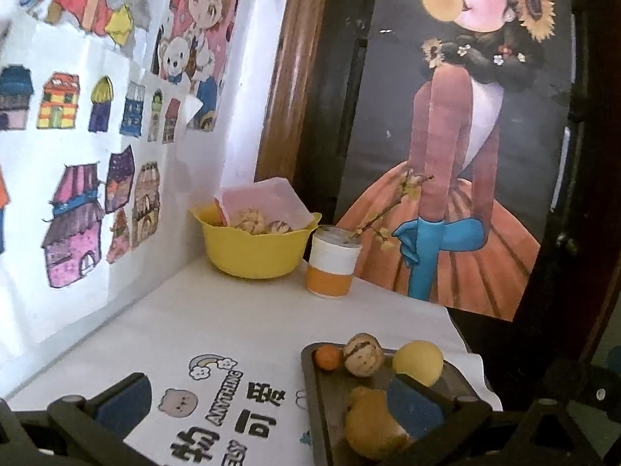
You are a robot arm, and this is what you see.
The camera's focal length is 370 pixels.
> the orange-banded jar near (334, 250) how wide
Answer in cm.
7.6 cm.
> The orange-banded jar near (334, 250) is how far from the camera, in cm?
57.5 cm.
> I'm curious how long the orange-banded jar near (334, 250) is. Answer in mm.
117 mm.
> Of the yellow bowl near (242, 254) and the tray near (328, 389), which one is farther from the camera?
The yellow bowl.
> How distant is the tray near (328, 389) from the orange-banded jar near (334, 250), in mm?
265 mm.
